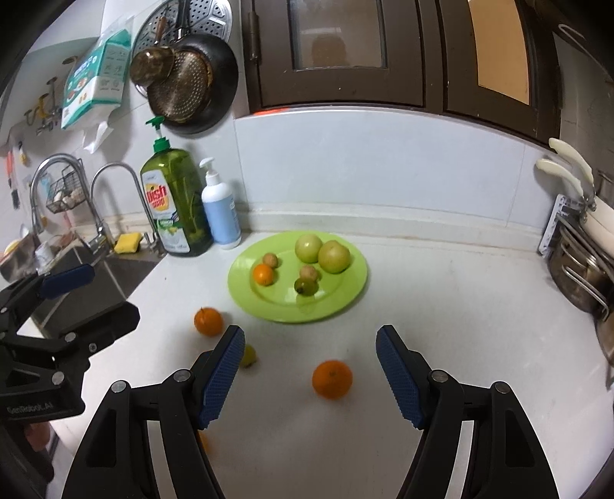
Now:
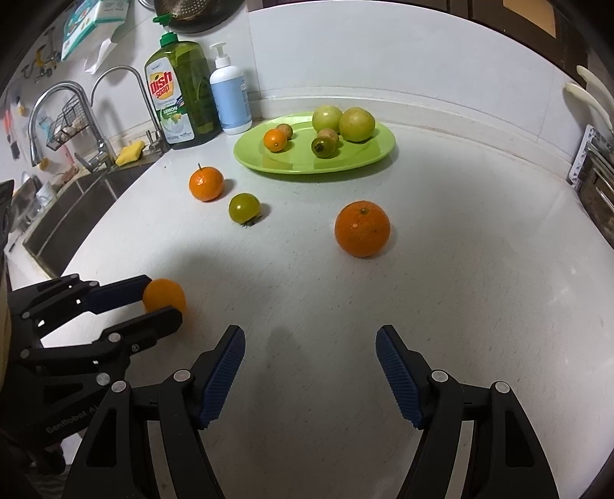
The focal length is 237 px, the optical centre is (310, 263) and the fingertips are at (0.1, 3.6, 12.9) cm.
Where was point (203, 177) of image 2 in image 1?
[205, 318]
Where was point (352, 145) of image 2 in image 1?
[330, 277]
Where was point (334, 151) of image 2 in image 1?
[313, 288]
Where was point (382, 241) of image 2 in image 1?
[346, 391]
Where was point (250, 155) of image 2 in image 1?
[242, 290]
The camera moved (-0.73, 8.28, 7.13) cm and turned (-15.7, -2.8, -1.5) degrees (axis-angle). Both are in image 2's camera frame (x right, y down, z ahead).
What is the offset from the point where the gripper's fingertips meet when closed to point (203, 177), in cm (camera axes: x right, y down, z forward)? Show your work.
In image 1: (205, 318)
Lens distortion: too large to triangulate
Depth by eye ≈ 22.5 cm
Right of the camera ≈ -11.5 cm
Down from the camera ≈ -9.3 cm
From the fingertips = (right, down, depth) - fingertips = (-11.5, -9.3, 22.5) - (0.1, 3.6, 12.9) = (-11.6, -12.9, 9.6) cm
Would the fingertips close on that exact spot? no
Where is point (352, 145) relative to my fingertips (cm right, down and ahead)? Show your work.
In image 1: (330, 277)
Lens distortion: too large to triangulate
Depth by eye ≈ 29.2 cm
Right of the camera ≈ 5.7 cm
Down from the camera ≈ -16.2 cm
From the fingertips = (right, down, depth) - fingertips = (5.7, -16.2, 29.2) - (0.1, 3.6, 12.9) = (5.6, -19.8, 16.3) cm
Would the fingertips close on that exact spot? no
